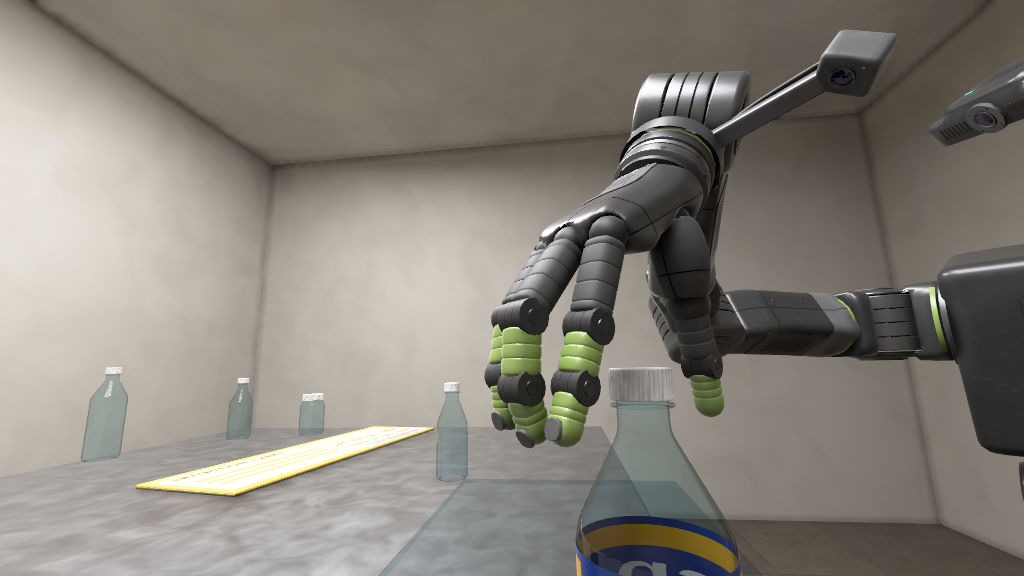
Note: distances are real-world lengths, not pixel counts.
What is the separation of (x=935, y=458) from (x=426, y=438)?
2.903m

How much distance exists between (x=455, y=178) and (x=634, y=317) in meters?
1.632

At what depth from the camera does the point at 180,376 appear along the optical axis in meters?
2.432

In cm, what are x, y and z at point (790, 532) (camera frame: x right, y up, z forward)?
(151.7, -133.2, 224.6)

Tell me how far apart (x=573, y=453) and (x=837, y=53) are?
0.939m

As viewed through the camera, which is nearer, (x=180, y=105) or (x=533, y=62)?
(x=533, y=62)

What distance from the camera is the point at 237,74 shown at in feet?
7.497

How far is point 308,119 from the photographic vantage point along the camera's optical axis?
2.712m

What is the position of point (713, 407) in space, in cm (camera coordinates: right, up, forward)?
(11.0, -6.5, 22.5)

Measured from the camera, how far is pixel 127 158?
218.9cm

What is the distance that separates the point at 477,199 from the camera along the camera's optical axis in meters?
3.022

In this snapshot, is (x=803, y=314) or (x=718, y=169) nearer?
(x=718, y=169)

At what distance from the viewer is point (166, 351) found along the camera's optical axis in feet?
7.721

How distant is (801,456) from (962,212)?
154.5cm

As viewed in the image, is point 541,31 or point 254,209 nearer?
point 541,31

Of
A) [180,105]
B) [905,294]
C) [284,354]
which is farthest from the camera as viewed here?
[284,354]

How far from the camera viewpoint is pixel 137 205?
2.229 metres

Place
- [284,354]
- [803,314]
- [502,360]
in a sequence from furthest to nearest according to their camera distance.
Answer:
1. [284,354]
2. [803,314]
3. [502,360]

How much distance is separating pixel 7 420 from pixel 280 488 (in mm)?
1873

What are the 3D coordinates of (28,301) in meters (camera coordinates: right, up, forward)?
(-2.060, -0.058, 1.756)

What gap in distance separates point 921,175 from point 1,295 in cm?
448.6

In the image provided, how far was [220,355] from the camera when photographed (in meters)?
2.720

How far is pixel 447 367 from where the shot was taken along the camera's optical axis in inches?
111.34
